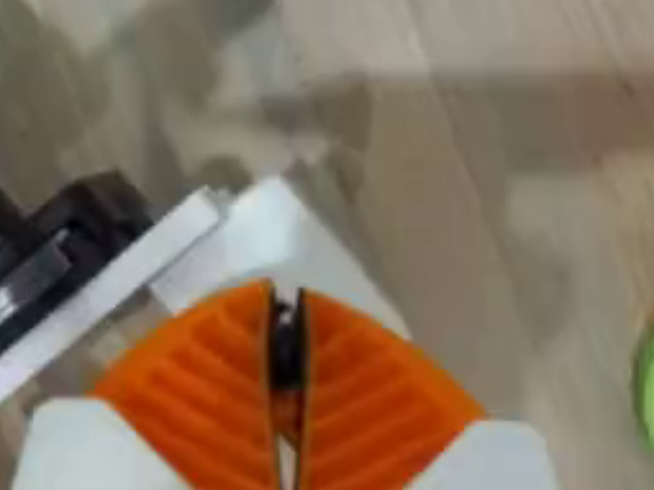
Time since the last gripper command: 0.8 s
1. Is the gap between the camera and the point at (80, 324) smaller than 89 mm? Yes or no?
no
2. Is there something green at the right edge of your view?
Yes, there is.
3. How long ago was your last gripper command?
0.8 seconds ago.
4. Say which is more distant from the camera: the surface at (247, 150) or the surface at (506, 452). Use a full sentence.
Of the surface at (247, 150) and the surface at (506, 452), the one with the larger depth is the surface at (247, 150).
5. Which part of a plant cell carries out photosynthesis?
The chloroplast.
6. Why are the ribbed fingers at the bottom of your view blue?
They aren't blue; the ribbed fingers are orange.
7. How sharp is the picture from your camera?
Rather blurry.
